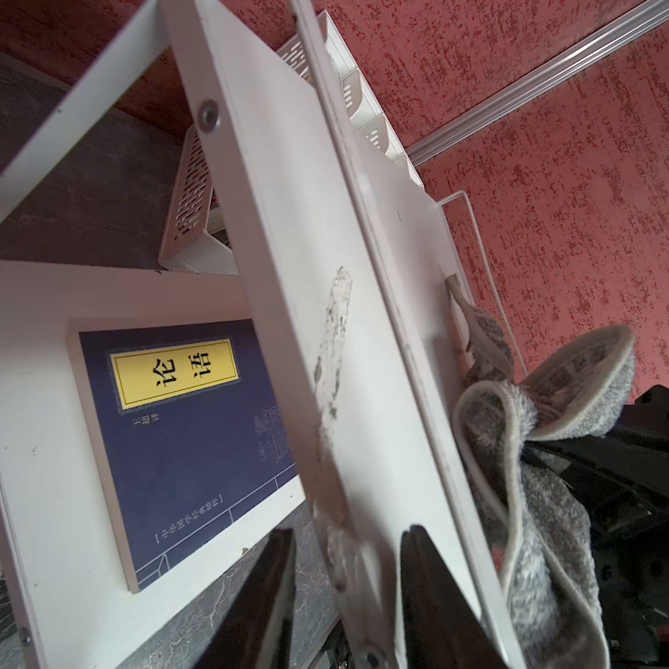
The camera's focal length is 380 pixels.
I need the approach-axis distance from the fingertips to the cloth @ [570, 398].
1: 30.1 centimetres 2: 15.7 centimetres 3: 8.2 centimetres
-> 3: 8.2 centimetres
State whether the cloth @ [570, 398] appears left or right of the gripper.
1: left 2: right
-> 2: right
